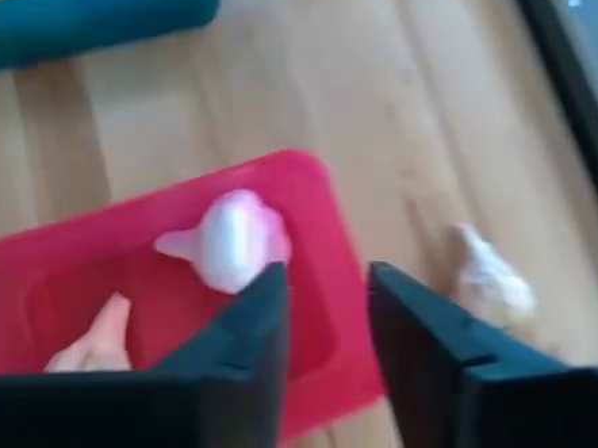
the blue bin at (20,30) left or right of hand: Left
the blue bin along-axis offset from fingertips: 16.4 cm
vertical TCP jog to the blue bin in wrist frame: Up: 6.2 cm
